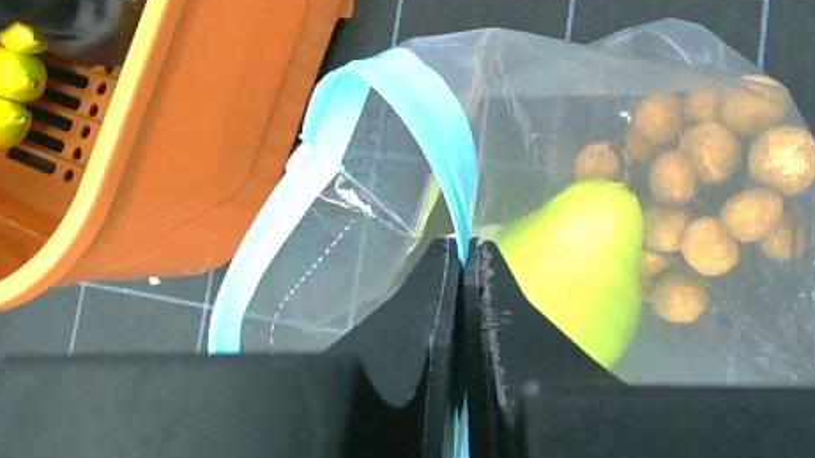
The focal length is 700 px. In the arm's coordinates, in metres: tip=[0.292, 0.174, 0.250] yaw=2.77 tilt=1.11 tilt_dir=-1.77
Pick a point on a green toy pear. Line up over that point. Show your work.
Green toy pear: at (571, 253)
Spot straight below the gripper: (565, 280)
Gap right in the image ≈ 0.002 m
Gap up in the image ≈ 0.011 m
Image right, in the arm's axes = (cos(yaw), sin(yaw)) = (cos(2.77), sin(2.77)) = (-0.932, 0.363)
Image up, in the arm's axes = (-sin(yaw), cos(yaw)) = (-0.363, -0.932)
Move = gap right * image right + gap up * image up = 0.002 * (-0.932, 0.363) + 0.011 * (-0.363, -0.932) = (-0.006, -0.010) m
Target = tip + move = (0.292, 0.174) + (-0.006, -0.010) = (0.286, 0.164) m
Distance to move = sqrt((-0.006)^2 + (-0.010)^2) = 0.012 m
Lined up before the move (within 0.02 m)? 0.012 < 0.02, so yes
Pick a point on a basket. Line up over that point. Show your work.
Basket: at (144, 172)
Spot straight below the gripper: (565, 280)
Gap right in the image ≈ -0.178 m
Gap up in the image ≈ 0.047 m
Image right, in the arm's axes = (cos(yaw), sin(yaw)) = (cos(2.77), sin(2.77)) = (-0.932, 0.363)
Image up, in the arm's axes = (-sin(yaw), cos(yaw)) = (-0.363, -0.932)
Move = gap right * image right + gap up * image up = -0.178 * (-0.932, 0.363) + 0.047 * (-0.363, -0.932) = (0.149, -0.108) m
Target = tip + move = (0.292, 0.174) + (0.149, -0.108) = (0.441, 0.066) m
Distance to move = sqrt(0.149^2 + (-0.108)^2) = 0.184 m
Lined up before the move (within 0.02 m)? 0.184 >= 0.02, so no
